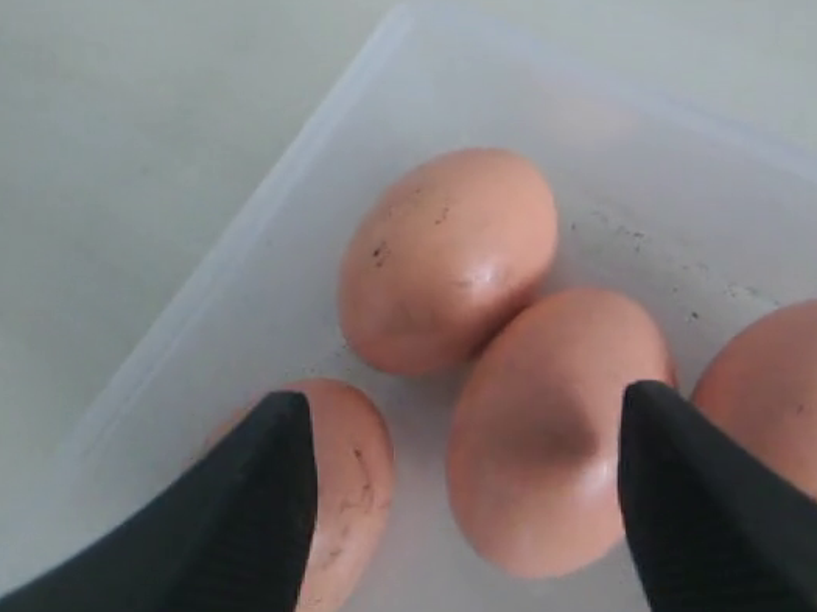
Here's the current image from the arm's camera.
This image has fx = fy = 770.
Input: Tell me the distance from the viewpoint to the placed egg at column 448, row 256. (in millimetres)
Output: The depth is 154 mm.
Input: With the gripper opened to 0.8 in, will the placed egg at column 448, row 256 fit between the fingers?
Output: no
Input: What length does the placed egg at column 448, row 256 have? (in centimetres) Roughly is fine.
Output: About 6 cm, I think.
